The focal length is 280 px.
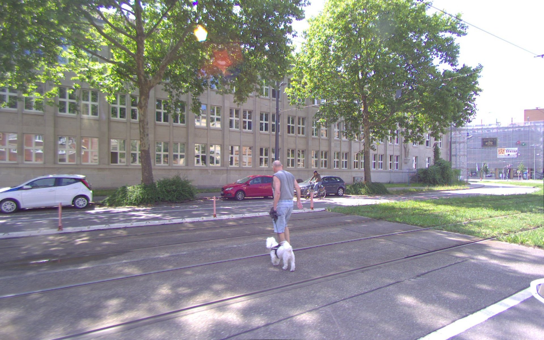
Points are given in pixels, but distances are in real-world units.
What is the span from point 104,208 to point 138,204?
6.31 feet

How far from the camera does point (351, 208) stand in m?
10.8

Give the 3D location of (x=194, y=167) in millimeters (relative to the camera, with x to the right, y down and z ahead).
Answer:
(-7131, -442, 24936)

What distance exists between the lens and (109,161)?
22.1 m

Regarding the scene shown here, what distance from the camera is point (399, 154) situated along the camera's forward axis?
3981cm

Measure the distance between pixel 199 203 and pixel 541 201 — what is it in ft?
53.7

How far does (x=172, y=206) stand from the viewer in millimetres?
12275

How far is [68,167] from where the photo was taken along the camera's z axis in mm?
20374

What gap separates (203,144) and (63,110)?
42.1 ft

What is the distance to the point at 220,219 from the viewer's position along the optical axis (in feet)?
28.0

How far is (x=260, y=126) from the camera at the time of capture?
34.4 meters

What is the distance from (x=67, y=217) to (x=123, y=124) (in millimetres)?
15065

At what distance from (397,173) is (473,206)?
30.1m

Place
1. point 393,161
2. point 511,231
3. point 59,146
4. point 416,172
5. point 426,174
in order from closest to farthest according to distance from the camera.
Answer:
1. point 511,231
2. point 59,146
3. point 426,174
4. point 416,172
5. point 393,161

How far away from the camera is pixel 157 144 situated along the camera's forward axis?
78.7 feet

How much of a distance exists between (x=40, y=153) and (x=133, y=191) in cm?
1765

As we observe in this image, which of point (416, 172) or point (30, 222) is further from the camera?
point (416, 172)

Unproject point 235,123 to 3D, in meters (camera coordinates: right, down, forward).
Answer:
(-3.82, -4.69, 27.92)

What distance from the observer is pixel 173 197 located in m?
14.5

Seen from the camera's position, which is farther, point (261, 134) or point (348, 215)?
point (261, 134)

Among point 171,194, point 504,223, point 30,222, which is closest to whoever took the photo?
point 504,223

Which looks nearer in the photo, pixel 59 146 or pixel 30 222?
pixel 30 222

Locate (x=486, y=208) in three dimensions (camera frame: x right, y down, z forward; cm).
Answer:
(805, 131, 1057)
